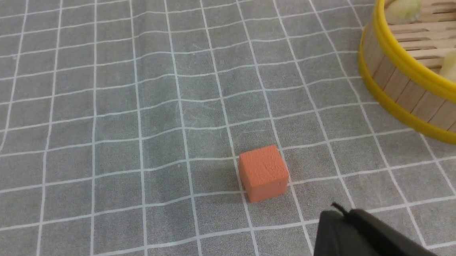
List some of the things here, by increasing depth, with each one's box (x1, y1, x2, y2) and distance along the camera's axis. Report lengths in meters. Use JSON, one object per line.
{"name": "orange cube", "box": [239, 145, 289, 202], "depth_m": 0.313}
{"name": "yellow rimmed basket", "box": [358, 0, 456, 144], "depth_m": 0.340}

